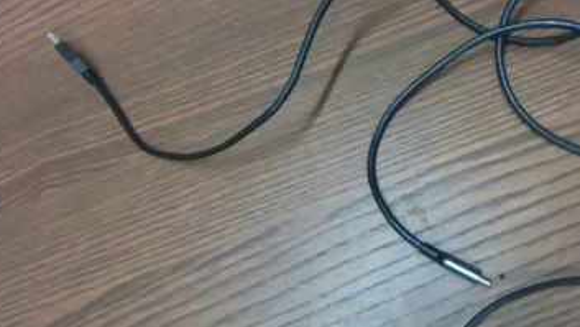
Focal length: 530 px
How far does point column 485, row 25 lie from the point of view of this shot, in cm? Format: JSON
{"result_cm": 33.0}
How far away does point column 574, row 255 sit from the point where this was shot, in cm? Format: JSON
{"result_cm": 27.8}
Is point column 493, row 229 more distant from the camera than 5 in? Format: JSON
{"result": true}
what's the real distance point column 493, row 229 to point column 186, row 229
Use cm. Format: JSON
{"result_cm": 19.0}
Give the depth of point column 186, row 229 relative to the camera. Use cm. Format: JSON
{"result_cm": 34.8}
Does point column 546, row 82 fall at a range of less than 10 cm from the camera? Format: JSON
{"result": false}
